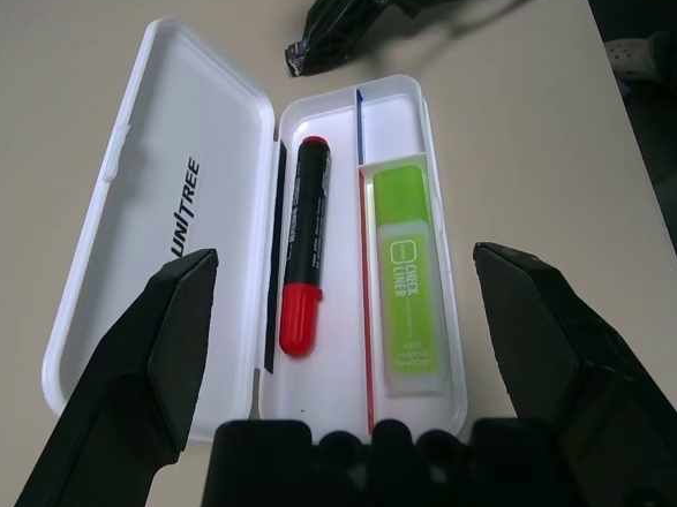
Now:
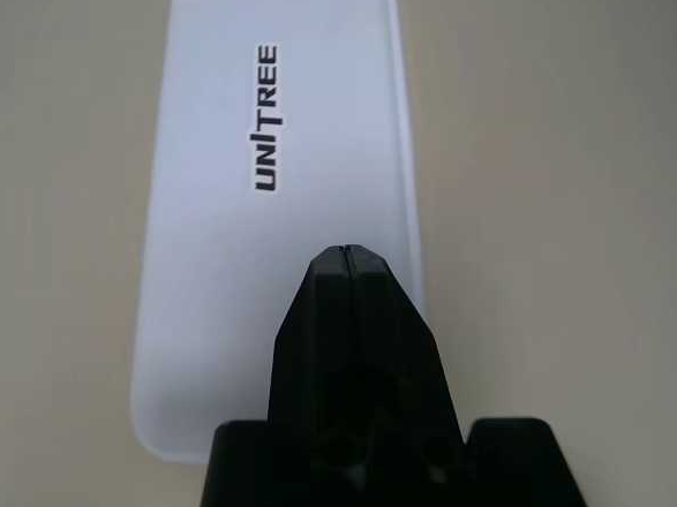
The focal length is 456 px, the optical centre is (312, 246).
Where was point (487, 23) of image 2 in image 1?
[490, 173]
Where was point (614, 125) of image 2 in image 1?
[580, 239]
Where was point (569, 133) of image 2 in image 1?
[549, 245]
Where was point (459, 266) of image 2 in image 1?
[478, 337]
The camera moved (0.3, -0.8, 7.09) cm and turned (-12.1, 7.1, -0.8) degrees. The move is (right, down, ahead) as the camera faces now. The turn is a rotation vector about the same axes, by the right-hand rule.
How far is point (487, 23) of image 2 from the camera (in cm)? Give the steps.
Match in image 1: (490, 173)
Lens distortion: small
Without the rotation = (490, 173) rotated by (12.1, -7.1, 0.8) degrees = (437, 77)
Shift in y = 77 - 23 = 54 px
Pixels from centre = 77 - 246 = -169 px
Depth = (focal length * move down - pixels from centre * move ahead) / shift = (456 * (-0.8) - (-169) * 7.09) / 54 = (-364.8 - (-1198.21)) / 54 = 833.41 / 54 = 15.4 cm
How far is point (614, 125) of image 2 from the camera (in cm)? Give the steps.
Match in image 1: (580, 239)
Lens distortion: small
Without the rotation = (580, 239) rotated by (12.1, -7.1, 0.8) degrees = (515, 148)
Shift in x = 515 - 614 = -99 px
Pixels from centre = 515 - 312 = 203 px
Depth = (focal length * move right - pixels from centre * move ahead) / shift = (456 * 0.3 - 203 * 7.09) / (-99) = (136.8 - 1439.27) / (-99) = -1302.47 / (-99) = 13.2 cm
